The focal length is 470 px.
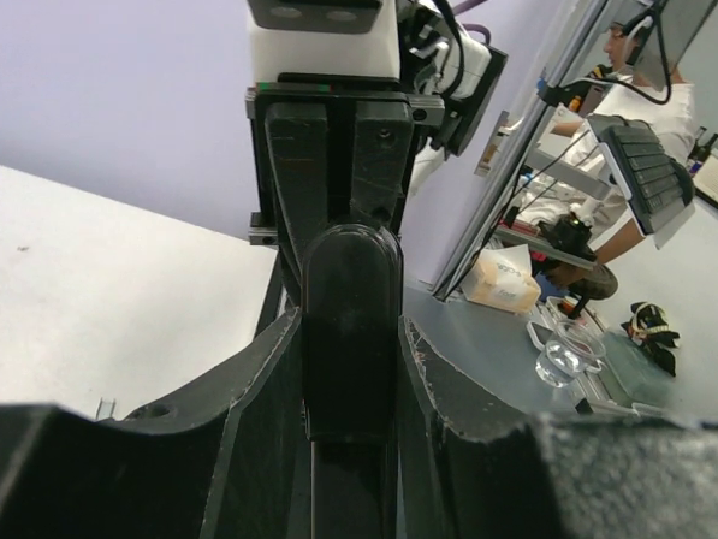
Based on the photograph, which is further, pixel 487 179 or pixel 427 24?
pixel 487 179

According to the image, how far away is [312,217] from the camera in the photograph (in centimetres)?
19.1

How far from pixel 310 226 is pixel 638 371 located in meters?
2.58

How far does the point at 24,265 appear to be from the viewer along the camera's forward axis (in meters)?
0.59

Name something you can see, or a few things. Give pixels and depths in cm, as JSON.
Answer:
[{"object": "stapler", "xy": [350, 289], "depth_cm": 13.0}]

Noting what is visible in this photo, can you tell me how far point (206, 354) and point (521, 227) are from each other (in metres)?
1.10

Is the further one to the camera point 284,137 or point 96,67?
point 96,67

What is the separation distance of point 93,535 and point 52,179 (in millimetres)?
934

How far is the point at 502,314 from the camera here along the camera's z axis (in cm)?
92.5

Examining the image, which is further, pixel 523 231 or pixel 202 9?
pixel 523 231

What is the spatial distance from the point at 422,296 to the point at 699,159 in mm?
2268

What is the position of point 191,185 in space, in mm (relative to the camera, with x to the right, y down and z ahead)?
(-287, -143, 814)

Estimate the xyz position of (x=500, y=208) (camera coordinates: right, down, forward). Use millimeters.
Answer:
(243, -104, 806)

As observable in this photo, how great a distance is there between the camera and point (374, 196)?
0.19 m

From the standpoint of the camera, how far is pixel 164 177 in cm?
80.5

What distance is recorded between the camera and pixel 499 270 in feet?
2.95

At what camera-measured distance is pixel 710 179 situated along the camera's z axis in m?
2.27

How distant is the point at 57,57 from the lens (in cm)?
70.1
